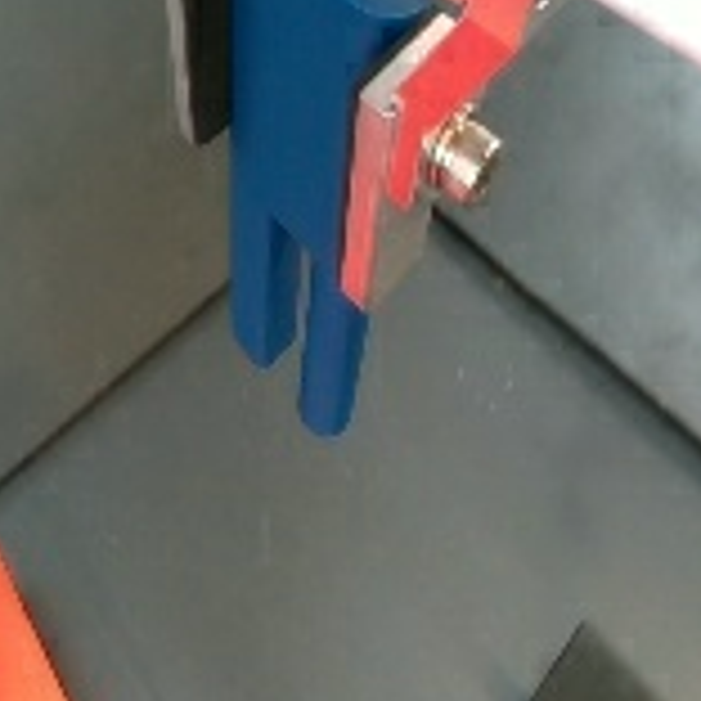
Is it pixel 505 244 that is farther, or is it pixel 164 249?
pixel 505 244

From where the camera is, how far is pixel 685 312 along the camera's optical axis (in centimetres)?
36.5

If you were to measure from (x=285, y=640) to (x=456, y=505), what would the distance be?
94mm

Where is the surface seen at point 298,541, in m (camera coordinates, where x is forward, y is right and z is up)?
(0.318, -0.024, -0.064)

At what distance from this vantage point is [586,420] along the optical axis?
37.1cm

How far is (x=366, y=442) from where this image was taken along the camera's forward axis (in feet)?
1.135

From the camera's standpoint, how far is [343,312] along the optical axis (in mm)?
162

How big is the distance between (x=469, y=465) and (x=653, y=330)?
108 millimetres

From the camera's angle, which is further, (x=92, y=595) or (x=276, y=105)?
(x=92, y=595)

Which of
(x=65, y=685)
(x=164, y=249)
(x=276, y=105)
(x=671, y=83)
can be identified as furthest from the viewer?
(x=671, y=83)

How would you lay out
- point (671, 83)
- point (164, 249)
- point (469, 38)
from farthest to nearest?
point (671, 83), point (164, 249), point (469, 38)

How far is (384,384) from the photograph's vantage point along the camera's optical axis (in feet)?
1.192

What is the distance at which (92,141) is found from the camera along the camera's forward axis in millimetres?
316

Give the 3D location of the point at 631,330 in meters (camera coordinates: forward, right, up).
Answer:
(0.374, 0.141, 0.008)

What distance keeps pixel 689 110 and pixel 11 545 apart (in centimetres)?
35.9

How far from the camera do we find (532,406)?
370 mm

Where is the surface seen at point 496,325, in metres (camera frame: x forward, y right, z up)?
(0.390, 0.078, 0.010)

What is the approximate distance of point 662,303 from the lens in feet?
1.211

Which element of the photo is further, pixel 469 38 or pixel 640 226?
pixel 640 226

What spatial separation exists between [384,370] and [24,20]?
0.701 ft

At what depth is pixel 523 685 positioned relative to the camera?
305 mm

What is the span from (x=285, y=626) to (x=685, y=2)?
0.869 ft

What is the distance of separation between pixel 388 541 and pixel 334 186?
21.2 centimetres
